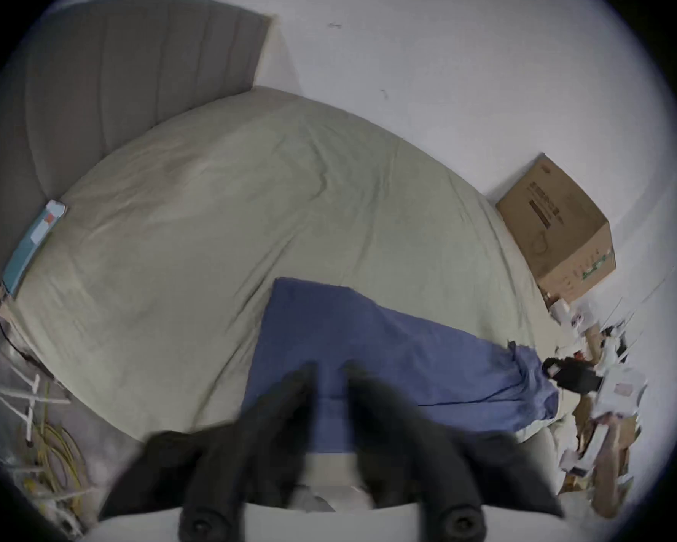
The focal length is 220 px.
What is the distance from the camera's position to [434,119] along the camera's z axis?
81.5 cm

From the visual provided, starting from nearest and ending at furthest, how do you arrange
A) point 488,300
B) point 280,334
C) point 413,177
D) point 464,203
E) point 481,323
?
point 280,334 → point 481,323 → point 488,300 → point 413,177 → point 464,203

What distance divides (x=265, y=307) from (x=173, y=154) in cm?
34.7

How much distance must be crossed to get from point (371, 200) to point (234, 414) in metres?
0.408

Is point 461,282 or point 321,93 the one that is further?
point 321,93

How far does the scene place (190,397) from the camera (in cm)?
13.6

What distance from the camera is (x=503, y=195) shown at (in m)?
1.053

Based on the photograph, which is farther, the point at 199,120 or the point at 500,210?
the point at 500,210

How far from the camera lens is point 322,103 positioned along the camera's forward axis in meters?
0.810

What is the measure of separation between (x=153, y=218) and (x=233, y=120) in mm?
389

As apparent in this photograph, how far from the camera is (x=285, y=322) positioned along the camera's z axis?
207 millimetres

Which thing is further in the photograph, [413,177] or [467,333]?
[413,177]

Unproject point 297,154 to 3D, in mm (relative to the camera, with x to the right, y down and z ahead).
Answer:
(-87, -252, 418)

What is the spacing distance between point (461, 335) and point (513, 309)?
1.029 ft

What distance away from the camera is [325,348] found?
20.9 cm

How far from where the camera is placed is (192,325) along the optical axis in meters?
0.171

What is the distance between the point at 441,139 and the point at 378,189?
2.543 feet

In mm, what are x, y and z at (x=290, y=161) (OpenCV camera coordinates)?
(-94, -217, 387)

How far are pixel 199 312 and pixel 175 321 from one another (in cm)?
2.6

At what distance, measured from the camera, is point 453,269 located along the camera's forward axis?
1.337 ft

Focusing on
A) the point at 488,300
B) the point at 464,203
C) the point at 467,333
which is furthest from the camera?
the point at 464,203

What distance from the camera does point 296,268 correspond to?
0.841 ft

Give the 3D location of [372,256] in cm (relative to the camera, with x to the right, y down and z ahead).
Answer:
(5.2, -2.2, 32.4)
